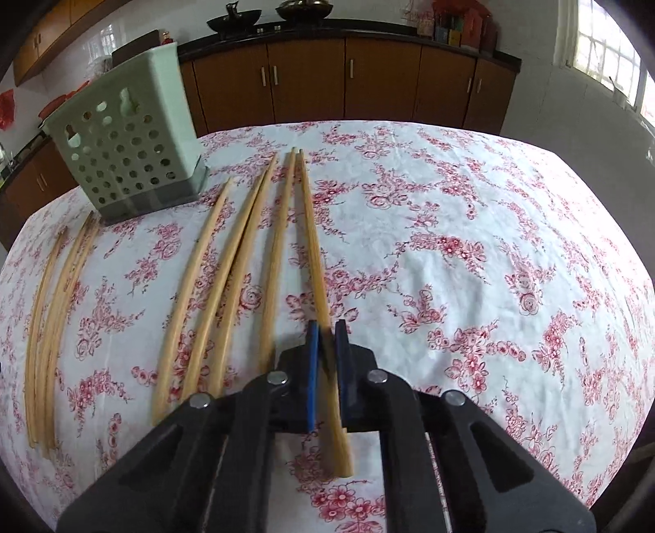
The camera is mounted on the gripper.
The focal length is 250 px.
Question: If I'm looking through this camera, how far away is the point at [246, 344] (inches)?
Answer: That's 4.8 inches.

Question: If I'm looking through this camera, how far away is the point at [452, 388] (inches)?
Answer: That's 4.1 inches.

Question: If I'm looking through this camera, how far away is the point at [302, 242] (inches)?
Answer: That's 6.4 inches.

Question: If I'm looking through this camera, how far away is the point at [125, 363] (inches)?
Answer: That's 4.3 inches.

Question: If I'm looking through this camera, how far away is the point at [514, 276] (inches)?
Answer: That's 5.8 inches.

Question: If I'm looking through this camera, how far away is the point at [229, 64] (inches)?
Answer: That's 32.5 inches.

